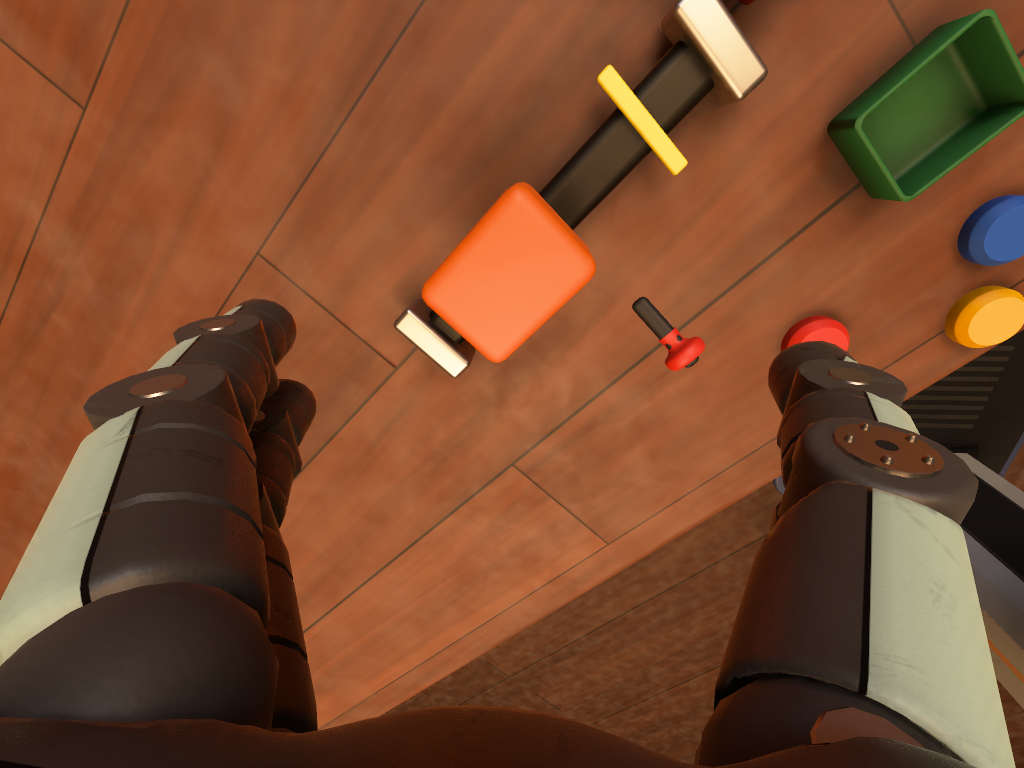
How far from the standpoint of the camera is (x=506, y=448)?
384 millimetres

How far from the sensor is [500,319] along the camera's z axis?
229 mm

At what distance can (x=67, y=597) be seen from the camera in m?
0.04

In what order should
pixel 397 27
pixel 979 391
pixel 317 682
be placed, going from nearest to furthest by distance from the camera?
1. pixel 397 27
2. pixel 317 682
3. pixel 979 391

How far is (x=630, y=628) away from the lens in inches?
65.94

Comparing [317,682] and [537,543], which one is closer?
[537,543]

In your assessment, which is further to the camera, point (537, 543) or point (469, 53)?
point (537, 543)

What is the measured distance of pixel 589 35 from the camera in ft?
0.83

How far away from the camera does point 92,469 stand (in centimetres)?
6.3

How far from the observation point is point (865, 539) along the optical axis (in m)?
0.07

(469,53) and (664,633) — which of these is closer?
(469,53)

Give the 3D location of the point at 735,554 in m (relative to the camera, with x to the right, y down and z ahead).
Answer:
(0.749, 0.571, 1.474)

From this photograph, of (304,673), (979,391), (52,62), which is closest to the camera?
(304,673)

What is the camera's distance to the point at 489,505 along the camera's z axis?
0.41 metres

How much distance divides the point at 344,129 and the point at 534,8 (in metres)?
0.13

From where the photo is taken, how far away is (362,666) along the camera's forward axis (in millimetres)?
542

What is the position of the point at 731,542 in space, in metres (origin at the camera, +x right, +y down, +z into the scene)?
(0.724, 0.523, 1.452)

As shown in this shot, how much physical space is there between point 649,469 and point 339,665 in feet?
1.51

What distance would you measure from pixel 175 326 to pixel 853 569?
1.439 feet

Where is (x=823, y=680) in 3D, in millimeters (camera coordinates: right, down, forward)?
(35, 33, 49)

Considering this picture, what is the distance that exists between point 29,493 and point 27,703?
621 mm

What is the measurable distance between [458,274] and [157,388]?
0.15m

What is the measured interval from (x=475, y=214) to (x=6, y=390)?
455 mm
